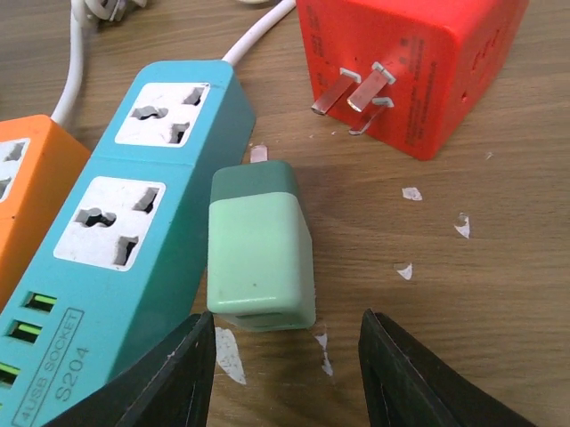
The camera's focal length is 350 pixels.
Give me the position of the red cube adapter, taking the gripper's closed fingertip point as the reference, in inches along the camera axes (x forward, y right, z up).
(0.6, 1.4, 3.1)
